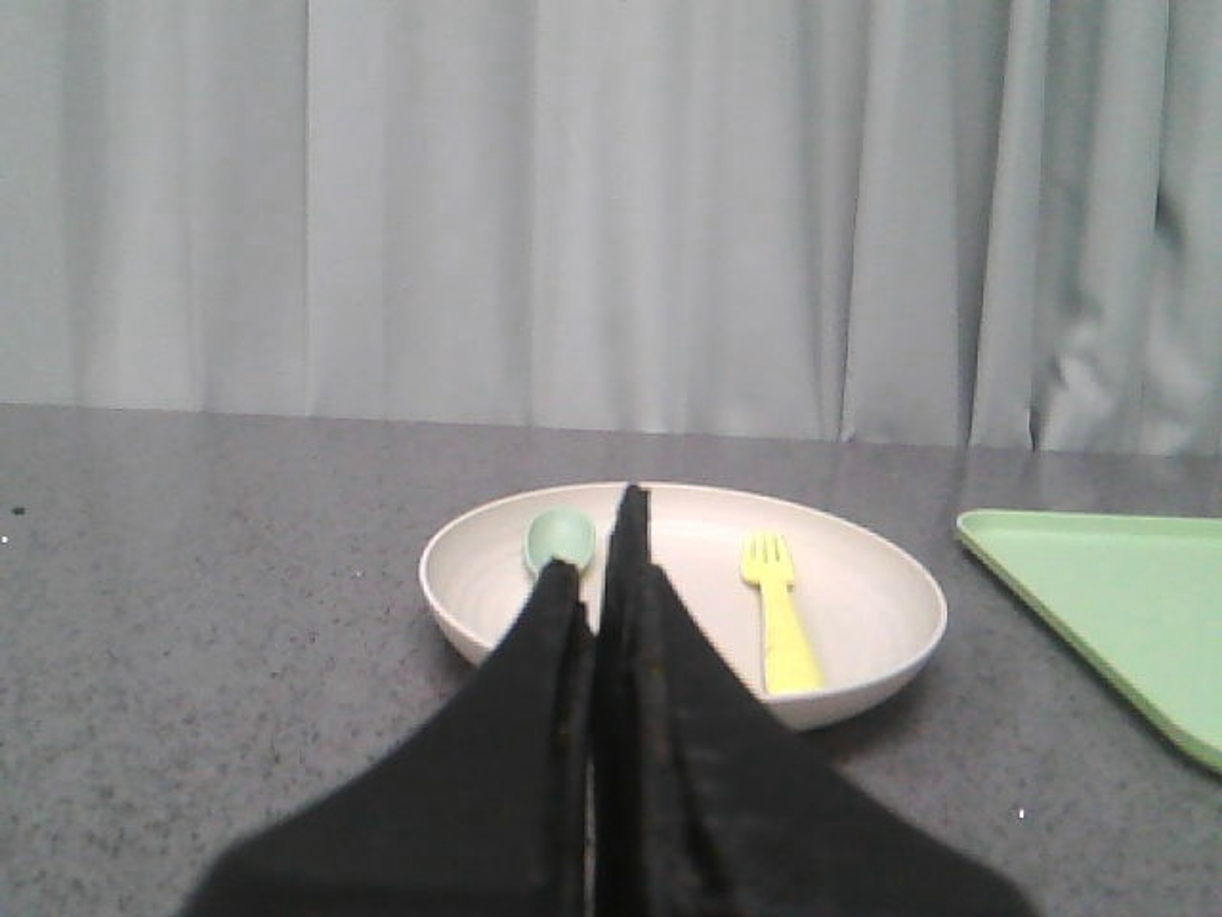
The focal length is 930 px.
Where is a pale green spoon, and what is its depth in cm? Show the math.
Pixel: (558, 533)
Edge pixels: (524, 540), (594, 540)
Apparent span = 594 − 524 = 70 px
Physical span ≈ 3.5 cm
Distance = focal length × physical span ÷ apparent span = 930 × 3.5 ÷ 70 = 46.5 cm
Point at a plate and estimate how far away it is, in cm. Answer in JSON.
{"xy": [871, 606], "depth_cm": 42.4}
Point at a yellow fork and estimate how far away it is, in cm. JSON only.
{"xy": [791, 667], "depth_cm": 35.9}
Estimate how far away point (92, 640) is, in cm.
38.2
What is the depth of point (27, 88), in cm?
70.4
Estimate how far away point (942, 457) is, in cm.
74.5
